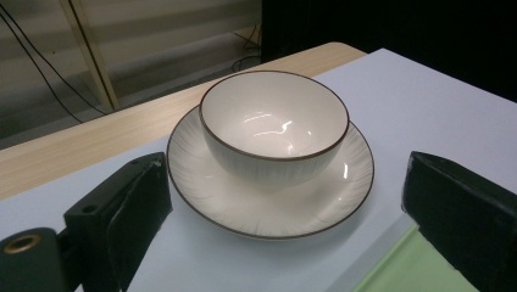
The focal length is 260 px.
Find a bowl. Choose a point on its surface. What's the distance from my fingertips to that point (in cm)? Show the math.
Where the fingertips would meet: at (282, 161), depth ≈ 11.2 cm
Bowl: at (293, 107), depth ≈ 24.7 cm
Forward = object depth − fingertip depth = 24.7 − 11.2 = 13.5 cm
Right of the fingertips ≈ 2.3 cm
Down from the fingertips ≈ -4.2 cm
Distance = √(forward² + right² + down²) = √(13.5² + 2.3² + (-4.2)²) = 14.3 cm
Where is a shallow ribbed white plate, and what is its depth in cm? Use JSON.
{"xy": [295, 211], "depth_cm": 21.7}
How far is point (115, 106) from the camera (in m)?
1.385
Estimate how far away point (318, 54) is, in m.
0.492
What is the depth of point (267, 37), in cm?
128.6
